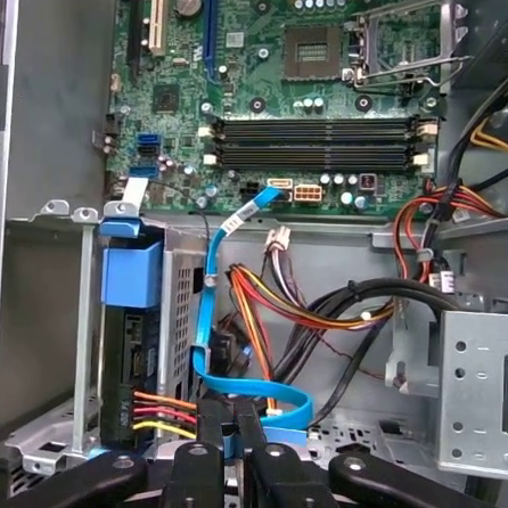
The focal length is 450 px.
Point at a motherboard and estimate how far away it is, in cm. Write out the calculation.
Position in the image: (261, 75)
Opposite edges: (111, 91), (439, 91)
Size in pixels = 439 - 111 = 328 px
True size: about 23.8 cm
Distance = focal length * true size / size in pixels = 450 * 23.8 / 328 = 32.7 cm
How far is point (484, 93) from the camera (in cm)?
30.5
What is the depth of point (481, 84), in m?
0.301
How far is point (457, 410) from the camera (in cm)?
16.7
